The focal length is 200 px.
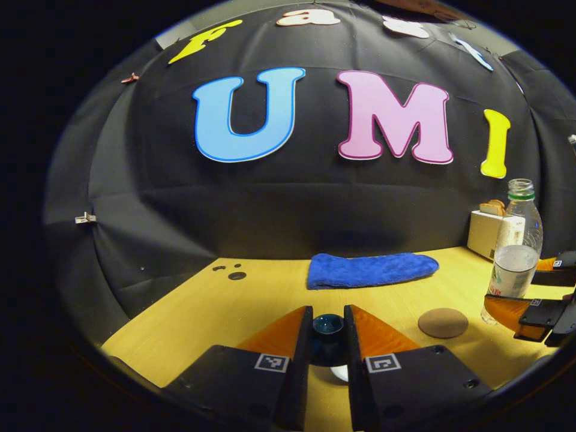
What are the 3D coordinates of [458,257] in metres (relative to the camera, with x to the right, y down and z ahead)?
(0.525, 0.147, 0.413)

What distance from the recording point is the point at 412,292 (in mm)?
318

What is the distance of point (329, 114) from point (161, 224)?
0.645 m

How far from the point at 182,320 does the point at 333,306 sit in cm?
31.6

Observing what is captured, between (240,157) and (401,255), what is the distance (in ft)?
1.735

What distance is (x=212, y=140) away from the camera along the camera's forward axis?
46.0 cm

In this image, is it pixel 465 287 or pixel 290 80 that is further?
pixel 290 80

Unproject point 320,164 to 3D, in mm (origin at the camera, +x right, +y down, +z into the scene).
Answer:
(77, -147, 463)

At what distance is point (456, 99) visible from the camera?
307 mm

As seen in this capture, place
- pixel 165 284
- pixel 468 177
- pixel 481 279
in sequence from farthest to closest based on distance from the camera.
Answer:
pixel 165 284 > pixel 468 177 > pixel 481 279

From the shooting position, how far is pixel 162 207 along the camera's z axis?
54.9cm

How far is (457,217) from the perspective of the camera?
43.3 centimetres

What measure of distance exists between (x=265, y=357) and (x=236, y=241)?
550 millimetres

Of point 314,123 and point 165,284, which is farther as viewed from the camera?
point 165,284

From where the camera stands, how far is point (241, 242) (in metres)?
0.594

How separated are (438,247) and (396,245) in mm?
168

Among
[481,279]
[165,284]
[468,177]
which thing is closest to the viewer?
[481,279]

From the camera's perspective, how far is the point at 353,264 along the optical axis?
1.608 ft

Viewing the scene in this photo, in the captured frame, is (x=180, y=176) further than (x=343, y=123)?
Yes

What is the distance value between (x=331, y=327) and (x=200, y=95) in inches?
25.77

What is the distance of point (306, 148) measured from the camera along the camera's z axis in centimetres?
45.5

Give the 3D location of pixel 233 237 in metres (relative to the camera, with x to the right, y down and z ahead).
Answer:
(-0.173, 0.074, 0.587)

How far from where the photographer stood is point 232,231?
57.8cm
